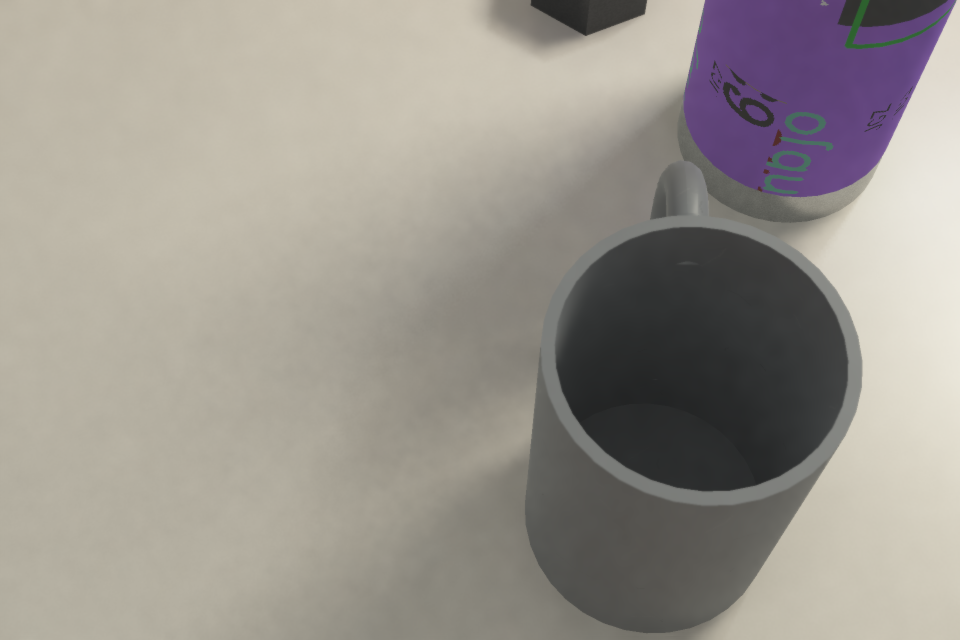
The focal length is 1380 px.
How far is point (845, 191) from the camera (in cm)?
41.8
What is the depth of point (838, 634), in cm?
36.9
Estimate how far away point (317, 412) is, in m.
0.40
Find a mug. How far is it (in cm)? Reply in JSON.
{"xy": [683, 405], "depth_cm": 39.1}
